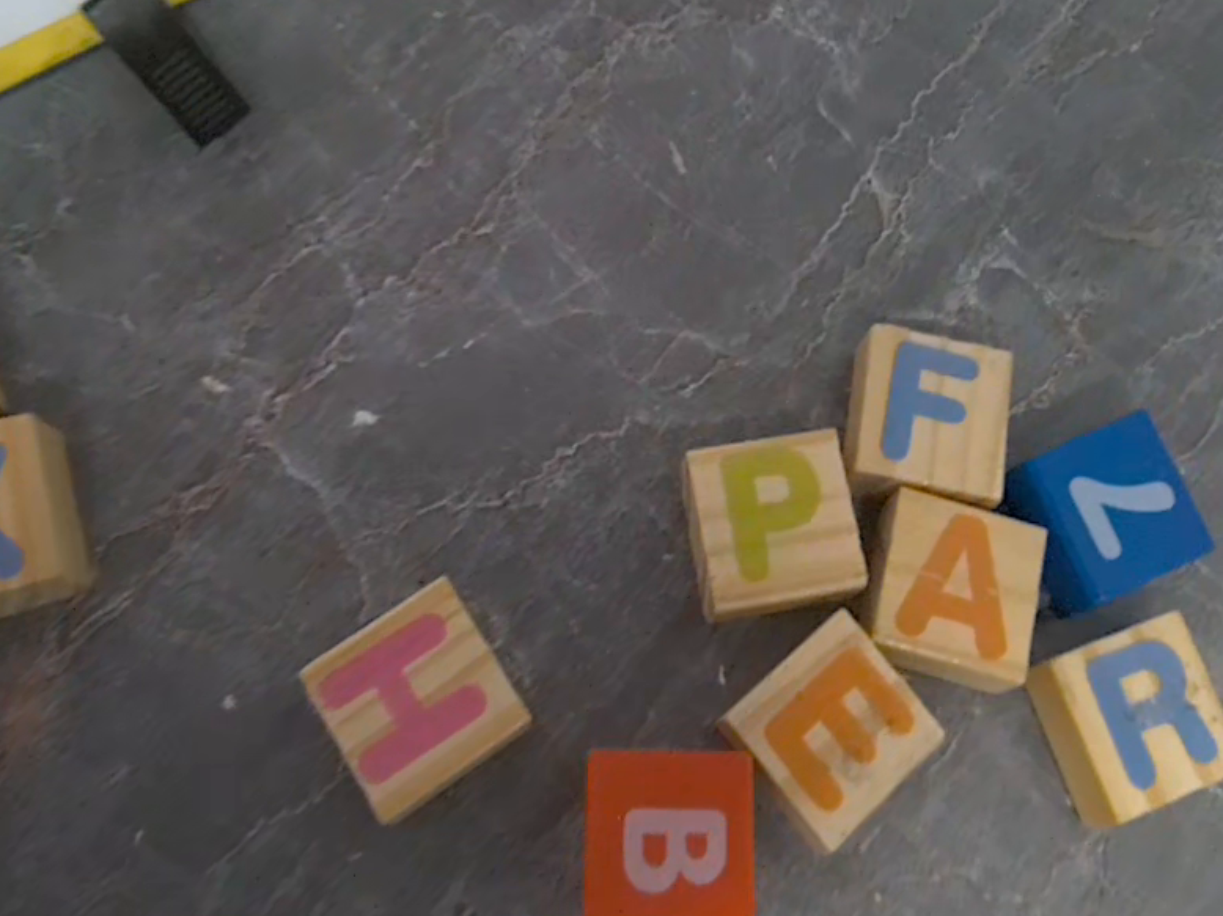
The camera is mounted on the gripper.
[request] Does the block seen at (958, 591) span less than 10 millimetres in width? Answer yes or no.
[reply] No
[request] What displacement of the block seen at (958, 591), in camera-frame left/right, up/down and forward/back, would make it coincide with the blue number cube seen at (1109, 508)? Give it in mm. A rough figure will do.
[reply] Right: 31 millimetres / up: 15 millimetres / forward: 7 millimetres
